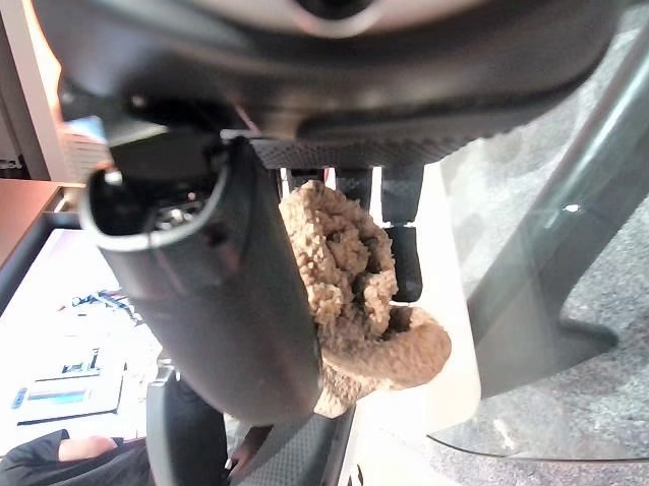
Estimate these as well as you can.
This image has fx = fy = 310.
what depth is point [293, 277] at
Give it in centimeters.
Estimated at 6.8 cm.
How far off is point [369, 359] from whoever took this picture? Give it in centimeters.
8.2 cm or so.
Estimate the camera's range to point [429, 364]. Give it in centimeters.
8.4 cm, roughly.
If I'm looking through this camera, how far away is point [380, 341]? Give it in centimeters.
Roughly 8.4 cm from the viewpoint.
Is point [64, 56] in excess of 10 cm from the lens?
nope
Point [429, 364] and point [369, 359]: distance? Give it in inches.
Best guess: 0.7 in.
